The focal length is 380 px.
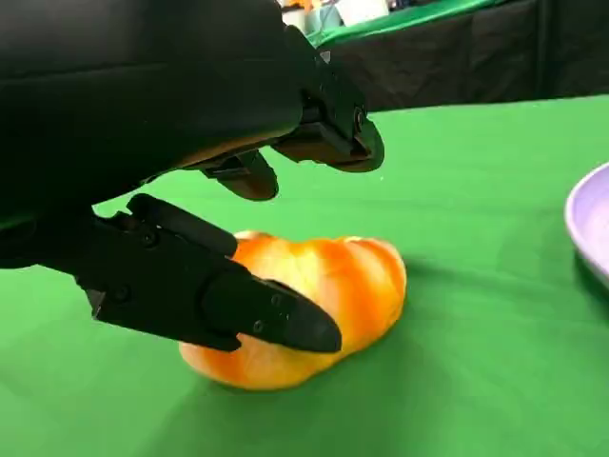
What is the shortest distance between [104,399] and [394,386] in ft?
0.431

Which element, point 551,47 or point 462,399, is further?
point 551,47

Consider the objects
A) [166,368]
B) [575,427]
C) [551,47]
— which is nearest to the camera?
[575,427]

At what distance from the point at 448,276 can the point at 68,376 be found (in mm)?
200

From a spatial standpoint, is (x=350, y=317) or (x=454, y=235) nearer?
(x=350, y=317)

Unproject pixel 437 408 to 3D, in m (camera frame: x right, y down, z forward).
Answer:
(0.043, 0.061, 0.126)

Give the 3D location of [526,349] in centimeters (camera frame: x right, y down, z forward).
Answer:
(8.0, 4.4, 13.7)

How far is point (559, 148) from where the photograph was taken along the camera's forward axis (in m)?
0.280

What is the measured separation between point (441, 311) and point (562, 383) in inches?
2.05

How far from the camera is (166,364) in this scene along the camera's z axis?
180 mm

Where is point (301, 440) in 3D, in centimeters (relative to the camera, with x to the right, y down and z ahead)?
(-0.3, 7.3, 12.9)

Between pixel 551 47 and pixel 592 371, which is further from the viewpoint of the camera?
pixel 551 47

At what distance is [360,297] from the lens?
0.471 feet

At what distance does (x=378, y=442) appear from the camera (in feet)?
0.397

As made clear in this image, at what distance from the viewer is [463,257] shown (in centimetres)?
19.5

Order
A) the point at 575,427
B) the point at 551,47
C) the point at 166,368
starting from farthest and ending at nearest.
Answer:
the point at 551,47 → the point at 166,368 → the point at 575,427

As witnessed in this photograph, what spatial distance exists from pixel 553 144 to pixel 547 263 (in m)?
0.160

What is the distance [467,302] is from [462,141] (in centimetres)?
22.1

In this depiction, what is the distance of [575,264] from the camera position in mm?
169

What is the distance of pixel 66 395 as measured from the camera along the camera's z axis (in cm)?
17.8

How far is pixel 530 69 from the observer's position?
701 mm

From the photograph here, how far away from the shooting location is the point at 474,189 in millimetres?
257

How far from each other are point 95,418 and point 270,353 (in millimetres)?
91
